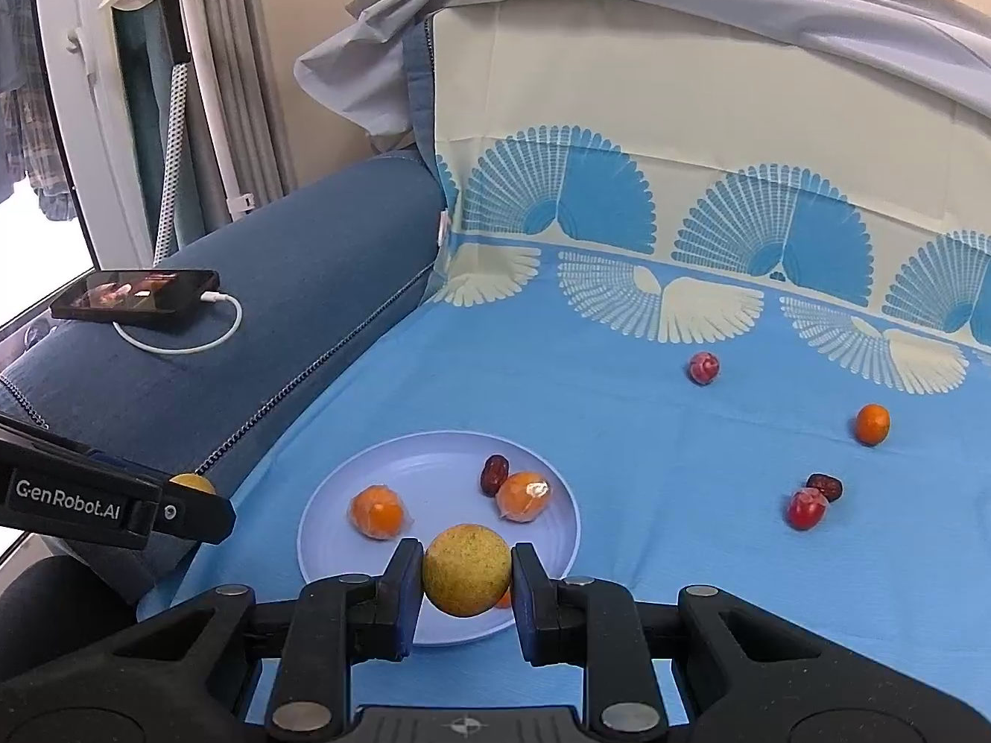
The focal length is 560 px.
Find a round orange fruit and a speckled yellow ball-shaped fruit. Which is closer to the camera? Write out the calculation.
Round orange fruit: at (379, 515), depth ≈ 37.6 cm
Speckled yellow ball-shaped fruit: at (466, 562), depth ≈ 12.6 cm
Comparison: 12.6 < 37.6
Closer to the camera: speckled yellow ball-shaped fruit
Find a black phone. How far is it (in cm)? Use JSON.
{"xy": [151, 299], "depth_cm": 38.6}
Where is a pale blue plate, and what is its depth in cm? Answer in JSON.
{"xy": [433, 471], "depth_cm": 44.3}
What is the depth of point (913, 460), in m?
0.393
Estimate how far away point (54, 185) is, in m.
1.547
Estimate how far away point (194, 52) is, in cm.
64.1
